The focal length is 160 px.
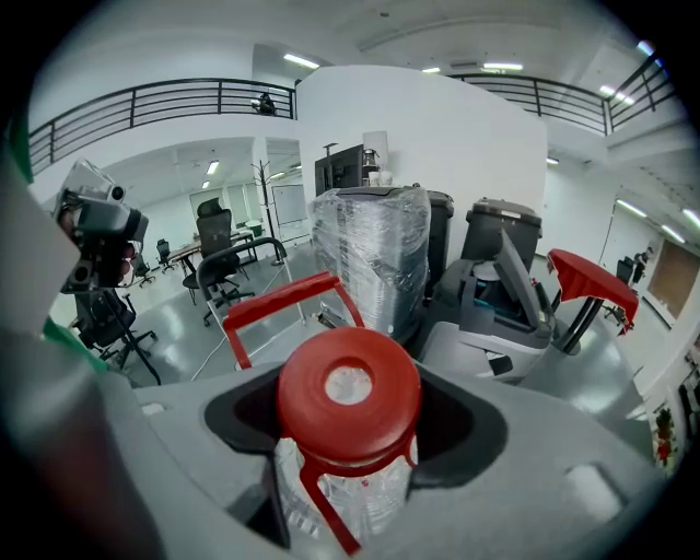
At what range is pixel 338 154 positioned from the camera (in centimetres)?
199.4

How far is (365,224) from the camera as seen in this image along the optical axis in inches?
29.17

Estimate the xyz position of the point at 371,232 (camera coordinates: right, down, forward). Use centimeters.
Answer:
(9.6, -23.8, 74.4)

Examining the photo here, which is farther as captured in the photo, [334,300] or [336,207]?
[334,300]

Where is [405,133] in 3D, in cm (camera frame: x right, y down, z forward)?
(68.2, -187.5, 159.6)

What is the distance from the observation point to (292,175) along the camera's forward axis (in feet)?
19.737

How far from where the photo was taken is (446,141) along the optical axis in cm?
135.9

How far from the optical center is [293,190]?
356.9 centimetres

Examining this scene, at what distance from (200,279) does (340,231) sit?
0.726 m

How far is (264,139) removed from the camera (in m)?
2.292

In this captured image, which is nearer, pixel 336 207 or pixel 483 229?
pixel 336 207

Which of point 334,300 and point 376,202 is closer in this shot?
point 376,202

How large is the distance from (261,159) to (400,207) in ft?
10.618

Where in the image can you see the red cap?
(348, 395)

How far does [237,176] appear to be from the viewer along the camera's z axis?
527.5 centimetres

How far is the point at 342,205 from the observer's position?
0.765 m

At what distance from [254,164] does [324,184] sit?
157.2 centimetres

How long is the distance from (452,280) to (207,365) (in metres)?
1.796
